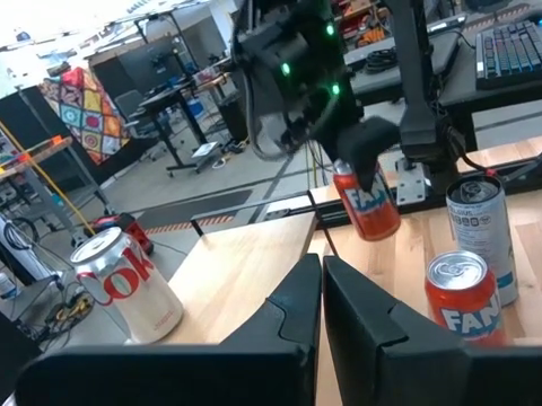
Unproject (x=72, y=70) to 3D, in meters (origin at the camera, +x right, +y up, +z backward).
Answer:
(-2.751, 1.847, -5.197)

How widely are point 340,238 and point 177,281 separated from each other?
31.4 cm

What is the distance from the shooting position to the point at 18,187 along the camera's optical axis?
12.733 ft

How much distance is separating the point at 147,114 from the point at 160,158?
1347 millimetres

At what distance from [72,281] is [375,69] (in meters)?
3.039

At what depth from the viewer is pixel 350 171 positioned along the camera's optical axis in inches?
17.85

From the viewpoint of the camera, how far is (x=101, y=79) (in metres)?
5.329

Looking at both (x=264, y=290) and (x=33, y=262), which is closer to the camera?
(x=264, y=290)

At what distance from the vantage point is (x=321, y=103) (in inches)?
15.62

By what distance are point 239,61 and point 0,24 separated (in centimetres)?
563.8

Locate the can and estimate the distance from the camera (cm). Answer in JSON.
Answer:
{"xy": [366, 203], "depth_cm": 48.3}

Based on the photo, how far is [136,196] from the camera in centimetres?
446.8

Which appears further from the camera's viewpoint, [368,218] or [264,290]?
[368,218]

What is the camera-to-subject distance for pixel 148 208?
154.70 inches

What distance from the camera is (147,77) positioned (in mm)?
4226

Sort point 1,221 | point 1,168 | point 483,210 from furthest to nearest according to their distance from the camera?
point 1,168 > point 1,221 > point 483,210

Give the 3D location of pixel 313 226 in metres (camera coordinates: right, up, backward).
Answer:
(0.056, -0.030, -0.478)

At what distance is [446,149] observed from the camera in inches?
22.42
